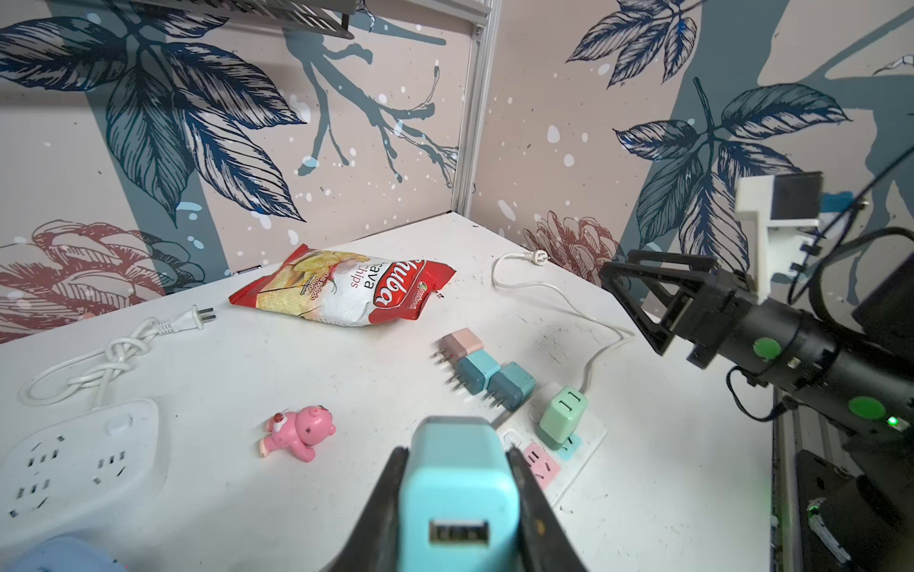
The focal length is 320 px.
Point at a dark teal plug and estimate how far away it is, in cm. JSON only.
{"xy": [512, 384], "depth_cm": 38.6}
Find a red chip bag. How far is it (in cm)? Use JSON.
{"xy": [344, 289], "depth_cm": 45.0}
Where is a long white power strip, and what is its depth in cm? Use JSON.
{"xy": [84, 469], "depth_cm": 25.3}
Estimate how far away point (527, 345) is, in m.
0.487
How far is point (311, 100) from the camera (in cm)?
53.9
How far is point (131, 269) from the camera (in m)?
0.448
